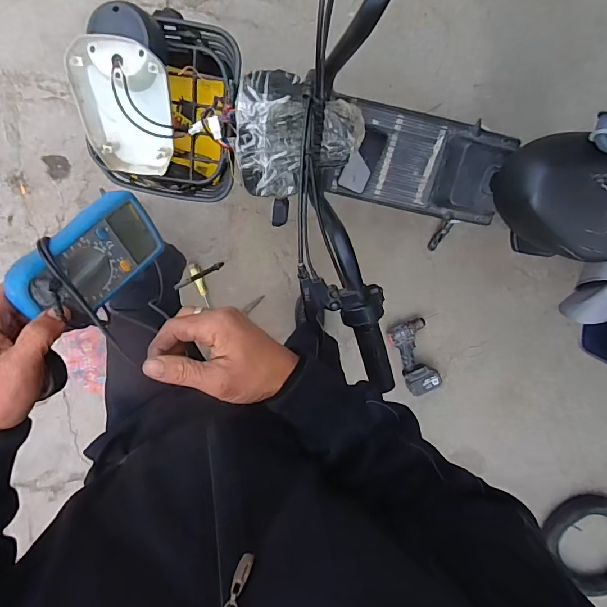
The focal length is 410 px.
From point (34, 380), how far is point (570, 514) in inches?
67.70

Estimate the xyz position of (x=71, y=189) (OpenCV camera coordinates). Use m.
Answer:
(-0.746, -0.367, 1.304)

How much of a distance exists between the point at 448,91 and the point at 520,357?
0.930m

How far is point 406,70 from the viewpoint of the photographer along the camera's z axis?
1.320 m

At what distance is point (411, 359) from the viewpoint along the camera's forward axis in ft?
4.492

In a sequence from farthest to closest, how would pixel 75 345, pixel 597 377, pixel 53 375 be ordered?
pixel 597 377
pixel 75 345
pixel 53 375

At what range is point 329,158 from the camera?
585 mm

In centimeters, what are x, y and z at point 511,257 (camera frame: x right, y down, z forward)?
(72.1, -16.1, 140.7)

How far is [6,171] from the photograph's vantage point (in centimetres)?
129.6

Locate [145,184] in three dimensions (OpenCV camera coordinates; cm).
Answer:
(-33.2, -25.0, 85.3)

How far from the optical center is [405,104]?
1.365 meters

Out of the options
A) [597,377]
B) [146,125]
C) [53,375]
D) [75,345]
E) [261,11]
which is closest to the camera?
[53,375]

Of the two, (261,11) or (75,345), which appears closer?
(75,345)

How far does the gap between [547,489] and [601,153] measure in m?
1.190

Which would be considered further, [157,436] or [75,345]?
[75,345]

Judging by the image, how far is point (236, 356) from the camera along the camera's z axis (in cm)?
34.1

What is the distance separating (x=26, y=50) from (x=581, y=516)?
94.20 inches

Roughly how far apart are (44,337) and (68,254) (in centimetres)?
7.1

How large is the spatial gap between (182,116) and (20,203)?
771 mm

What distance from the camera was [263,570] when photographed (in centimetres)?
24.4

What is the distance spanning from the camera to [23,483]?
1.374 m

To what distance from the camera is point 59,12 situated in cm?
126.3
